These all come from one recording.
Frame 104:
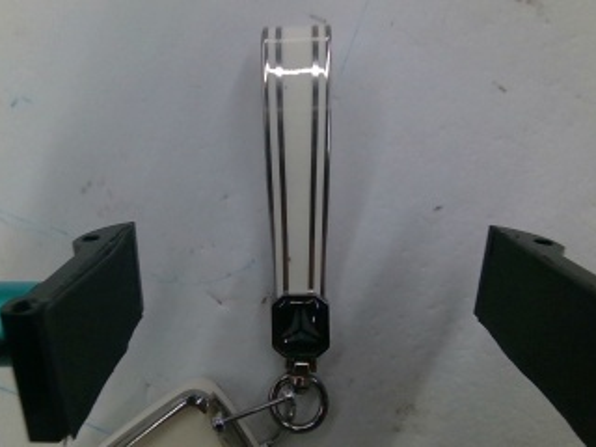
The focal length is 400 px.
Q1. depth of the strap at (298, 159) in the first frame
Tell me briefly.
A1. Close to 4.1 inches.

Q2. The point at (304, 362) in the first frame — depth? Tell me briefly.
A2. I'd say 4.3 inches.

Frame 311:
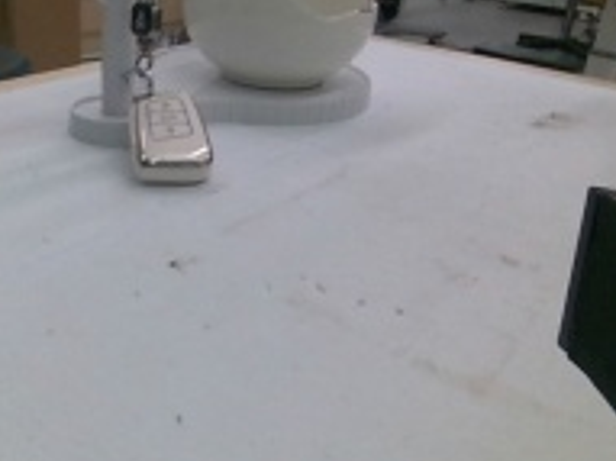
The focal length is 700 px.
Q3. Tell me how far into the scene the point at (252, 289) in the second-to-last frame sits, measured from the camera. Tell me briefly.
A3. Roughly 4.4 inches.

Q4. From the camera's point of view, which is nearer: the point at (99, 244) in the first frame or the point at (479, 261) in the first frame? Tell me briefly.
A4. Looks like the point at (99, 244) in the first frame.

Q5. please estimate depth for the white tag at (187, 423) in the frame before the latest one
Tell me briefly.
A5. Its depth is about 4.0 inches.

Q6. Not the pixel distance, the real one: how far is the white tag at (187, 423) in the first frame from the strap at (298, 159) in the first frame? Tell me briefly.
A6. That's roughly 2.9 inches.

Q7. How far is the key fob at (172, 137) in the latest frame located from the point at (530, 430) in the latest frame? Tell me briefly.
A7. Around 8.8 inches.

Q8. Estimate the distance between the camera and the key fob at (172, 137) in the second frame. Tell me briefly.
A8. Roughly 14.5 inches.

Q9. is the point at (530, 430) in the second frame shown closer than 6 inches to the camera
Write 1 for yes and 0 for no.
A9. 0

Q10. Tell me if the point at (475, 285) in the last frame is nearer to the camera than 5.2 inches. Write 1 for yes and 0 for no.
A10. 0

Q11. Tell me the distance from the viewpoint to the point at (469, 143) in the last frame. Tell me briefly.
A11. Roughly 19.6 inches.

